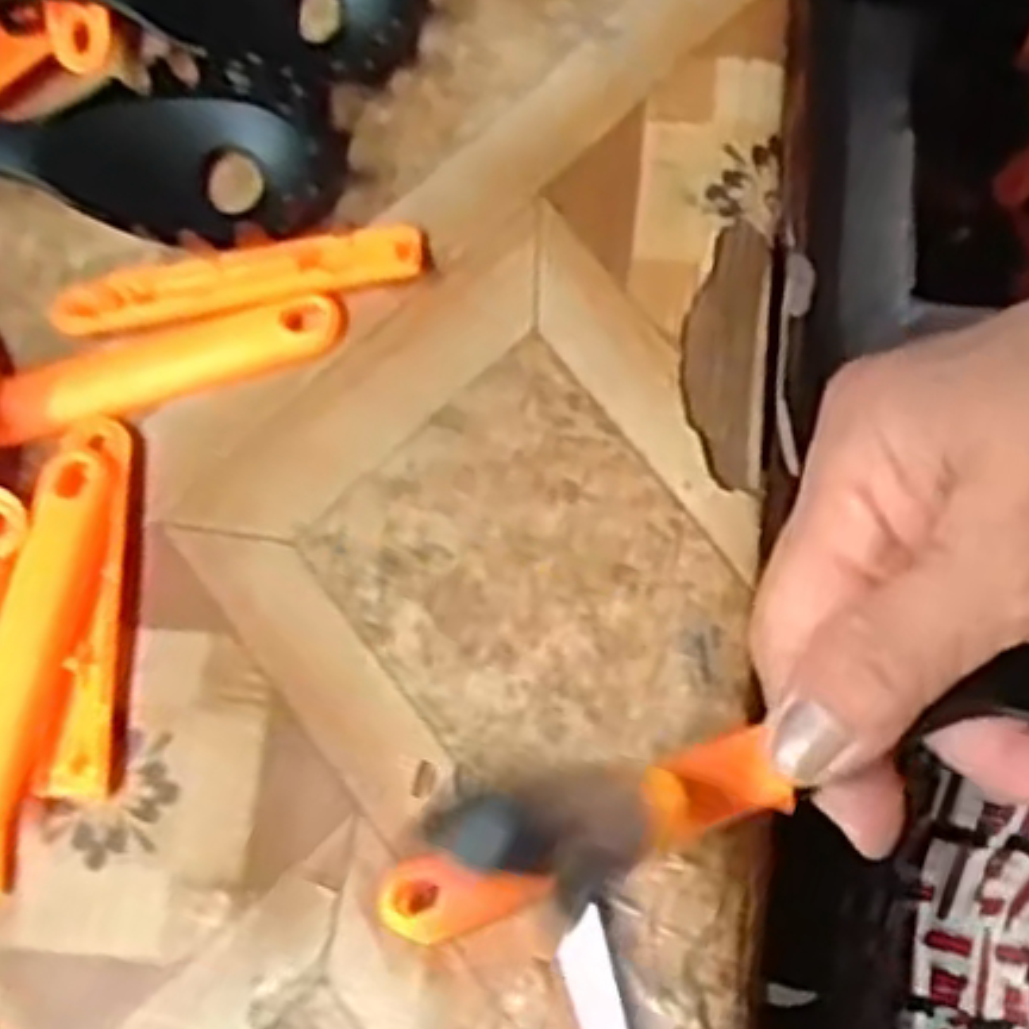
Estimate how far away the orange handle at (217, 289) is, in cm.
29.9
